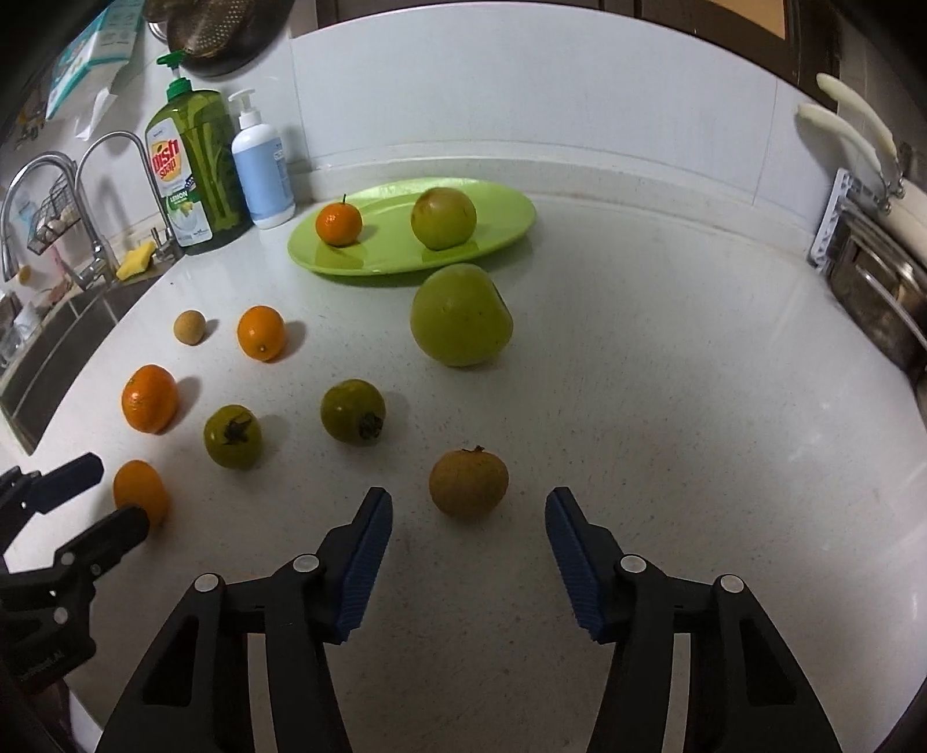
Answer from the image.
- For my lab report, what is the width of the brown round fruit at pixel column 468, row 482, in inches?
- The brown round fruit at pixel column 468, row 482: about 1.0 in.
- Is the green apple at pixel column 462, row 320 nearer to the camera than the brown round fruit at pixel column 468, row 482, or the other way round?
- The brown round fruit is nearer the lens.
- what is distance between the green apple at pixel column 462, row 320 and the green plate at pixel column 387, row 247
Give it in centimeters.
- They're about 16.3 cm apart.
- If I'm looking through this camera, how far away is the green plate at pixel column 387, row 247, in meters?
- That's 0.270 m.
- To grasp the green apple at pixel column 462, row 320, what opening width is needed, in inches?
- About 1.7 in, judging by the image.
